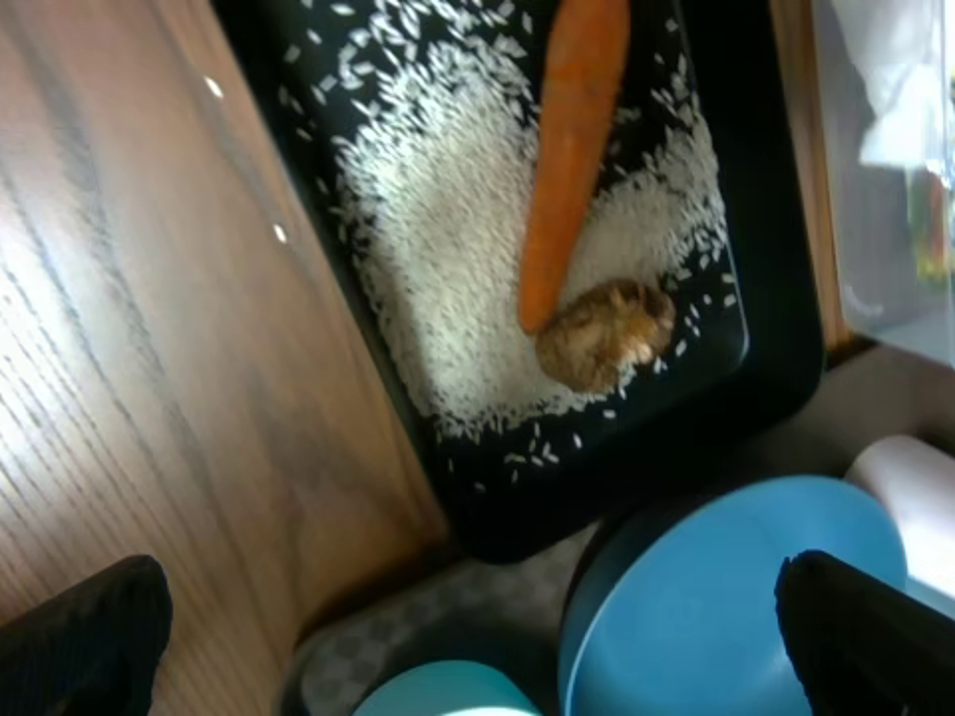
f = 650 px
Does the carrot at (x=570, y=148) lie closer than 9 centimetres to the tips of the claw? No.
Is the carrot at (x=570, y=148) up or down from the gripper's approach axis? Up.
